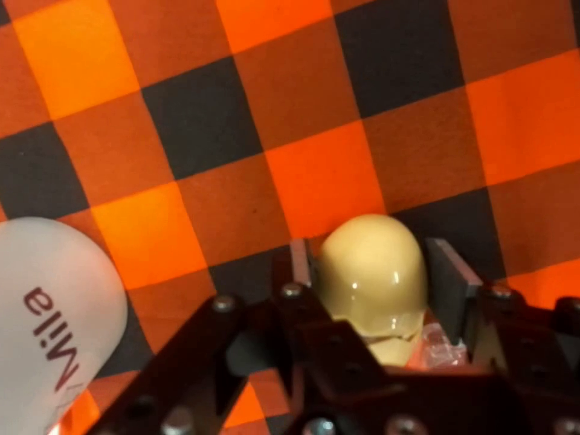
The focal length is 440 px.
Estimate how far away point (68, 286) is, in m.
0.17
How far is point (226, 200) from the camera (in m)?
0.19
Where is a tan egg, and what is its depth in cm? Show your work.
Location: (371, 258)
Opposite edges: (372, 214), (372, 338)
Span in the image = 338 - 214 = 124 px
True span ~ 4.4 cm
Distance = focal length * true span / span in the image = 440 * 4.4 / 124 = 15.6 cm
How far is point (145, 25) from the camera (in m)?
0.17
